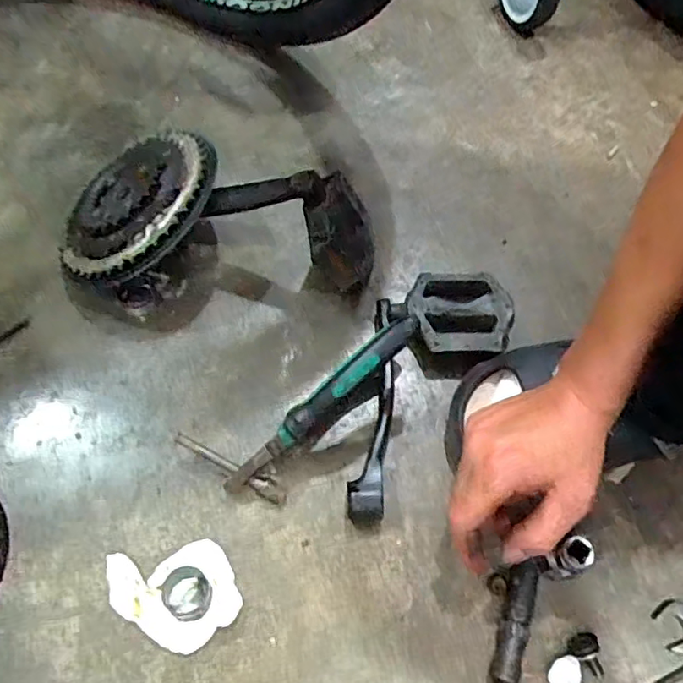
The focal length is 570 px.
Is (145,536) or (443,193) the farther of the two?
(443,193)

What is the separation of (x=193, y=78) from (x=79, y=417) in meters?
0.417

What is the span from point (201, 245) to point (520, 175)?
35.7cm

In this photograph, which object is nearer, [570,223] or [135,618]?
[135,618]

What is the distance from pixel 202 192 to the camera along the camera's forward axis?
48.9 cm

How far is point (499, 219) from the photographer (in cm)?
61.1

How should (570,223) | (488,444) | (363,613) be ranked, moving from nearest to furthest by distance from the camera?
(488,444) → (363,613) → (570,223)

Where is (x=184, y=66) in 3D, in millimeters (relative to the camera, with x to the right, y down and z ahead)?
(-185, -325, 680)

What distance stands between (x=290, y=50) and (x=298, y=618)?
60.9 cm

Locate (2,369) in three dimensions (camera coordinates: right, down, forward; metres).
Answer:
(-0.294, 0.025, 0.499)

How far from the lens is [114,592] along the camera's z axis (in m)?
0.414

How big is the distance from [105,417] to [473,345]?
1.052 ft

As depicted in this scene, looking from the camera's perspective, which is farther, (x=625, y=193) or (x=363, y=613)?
(x=625, y=193)

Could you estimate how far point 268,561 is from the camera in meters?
0.437

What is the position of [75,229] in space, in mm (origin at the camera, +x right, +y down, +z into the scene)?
(-241, -102, 521)

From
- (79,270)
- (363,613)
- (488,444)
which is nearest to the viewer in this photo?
(488,444)

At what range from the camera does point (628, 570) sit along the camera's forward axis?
1.458ft

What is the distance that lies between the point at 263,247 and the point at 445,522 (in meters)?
0.313

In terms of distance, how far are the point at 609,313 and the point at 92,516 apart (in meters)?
0.404

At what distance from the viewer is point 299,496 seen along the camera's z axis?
1.510 ft

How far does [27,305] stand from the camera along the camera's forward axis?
527 millimetres

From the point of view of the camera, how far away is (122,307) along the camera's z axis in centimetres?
52.5

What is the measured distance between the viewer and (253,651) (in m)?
0.410
